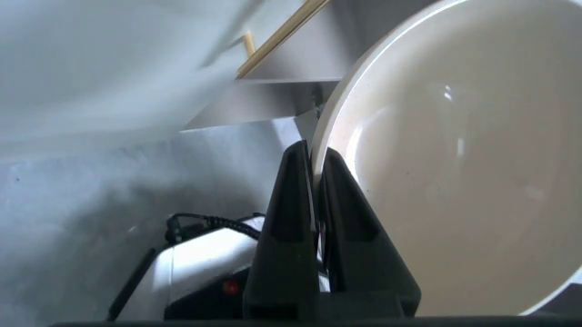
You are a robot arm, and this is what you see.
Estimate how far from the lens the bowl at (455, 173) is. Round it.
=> About 18 cm
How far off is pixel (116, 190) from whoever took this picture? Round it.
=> About 71 cm
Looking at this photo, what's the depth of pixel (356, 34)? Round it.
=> About 61 cm
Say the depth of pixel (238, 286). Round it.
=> About 61 cm
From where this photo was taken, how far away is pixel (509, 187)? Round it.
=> About 18 cm
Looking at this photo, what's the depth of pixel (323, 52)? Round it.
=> About 54 cm
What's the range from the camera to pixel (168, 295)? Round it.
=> About 53 cm
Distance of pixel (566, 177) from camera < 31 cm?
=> Yes
